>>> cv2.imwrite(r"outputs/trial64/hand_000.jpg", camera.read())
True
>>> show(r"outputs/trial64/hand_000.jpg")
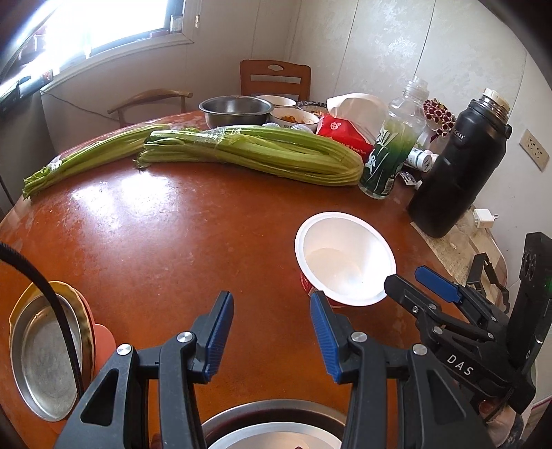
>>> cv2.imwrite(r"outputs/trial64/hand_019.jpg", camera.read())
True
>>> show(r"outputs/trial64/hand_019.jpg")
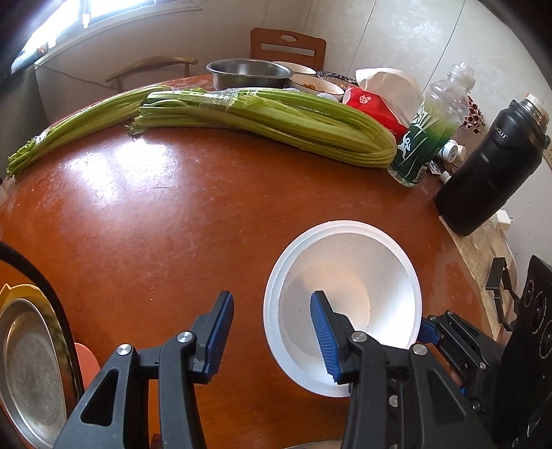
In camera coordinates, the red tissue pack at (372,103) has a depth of 27.1 cm.
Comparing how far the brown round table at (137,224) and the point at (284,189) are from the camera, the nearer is the brown round table at (137,224).
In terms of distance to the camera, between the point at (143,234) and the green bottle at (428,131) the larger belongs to the green bottle at (428,131).
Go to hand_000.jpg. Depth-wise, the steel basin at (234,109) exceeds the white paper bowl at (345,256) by 17.9 cm.
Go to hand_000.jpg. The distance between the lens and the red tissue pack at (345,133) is 34.8 cm.
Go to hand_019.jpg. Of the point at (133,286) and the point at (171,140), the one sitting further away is the point at (171,140).
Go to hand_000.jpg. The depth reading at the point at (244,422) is 10.8 cm.
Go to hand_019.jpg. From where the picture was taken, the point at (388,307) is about 13.6 cm away.
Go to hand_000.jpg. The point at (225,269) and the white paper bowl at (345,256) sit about 14.2 cm from each other.
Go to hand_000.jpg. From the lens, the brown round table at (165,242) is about 23.4 cm away.
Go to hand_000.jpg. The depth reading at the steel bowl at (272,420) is 11.3 cm.
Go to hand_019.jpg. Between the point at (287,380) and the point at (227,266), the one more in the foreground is the point at (287,380).
